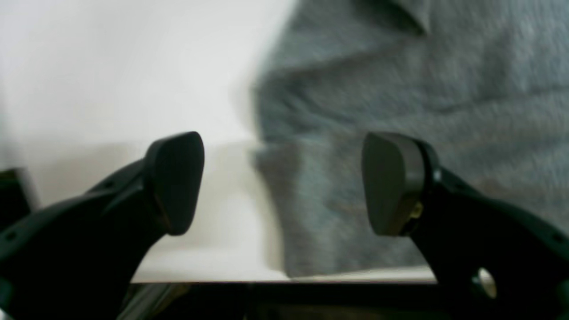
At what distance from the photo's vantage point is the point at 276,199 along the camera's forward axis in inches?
7.49

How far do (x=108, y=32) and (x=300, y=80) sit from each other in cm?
16.1

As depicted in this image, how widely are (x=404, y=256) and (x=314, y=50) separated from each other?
162 mm

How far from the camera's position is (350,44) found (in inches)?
6.09

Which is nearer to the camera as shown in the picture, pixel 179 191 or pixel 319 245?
pixel 179 191

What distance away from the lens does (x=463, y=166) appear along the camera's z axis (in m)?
0.159

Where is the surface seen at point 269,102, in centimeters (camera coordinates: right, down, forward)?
(-1.5, -4.4, 17.6)

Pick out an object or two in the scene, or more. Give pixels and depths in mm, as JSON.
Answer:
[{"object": "t-shirt", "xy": [422, 88], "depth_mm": 153}]

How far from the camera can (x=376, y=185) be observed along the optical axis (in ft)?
0.287

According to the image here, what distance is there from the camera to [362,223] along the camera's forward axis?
180mm

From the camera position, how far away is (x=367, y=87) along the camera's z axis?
15.9 centimetres

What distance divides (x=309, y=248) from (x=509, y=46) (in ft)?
0.604

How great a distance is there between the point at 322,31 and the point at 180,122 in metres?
0.128

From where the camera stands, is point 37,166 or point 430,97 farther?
point 37,166

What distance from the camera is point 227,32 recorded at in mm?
171

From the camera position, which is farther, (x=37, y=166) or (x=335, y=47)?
(x=37, y=166)

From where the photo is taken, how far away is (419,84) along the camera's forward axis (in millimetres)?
153

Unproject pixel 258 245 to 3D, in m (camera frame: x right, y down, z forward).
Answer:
(-0.026, 0.071, 0.206)
